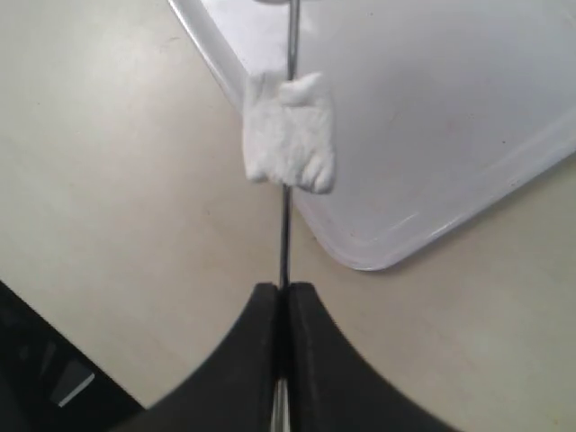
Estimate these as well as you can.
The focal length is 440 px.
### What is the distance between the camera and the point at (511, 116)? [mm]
About 250mm from the camera.

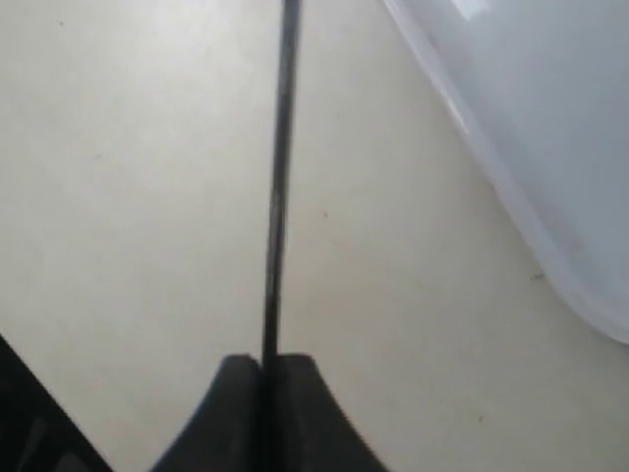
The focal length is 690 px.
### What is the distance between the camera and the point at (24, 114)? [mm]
About 338mm from the camera.

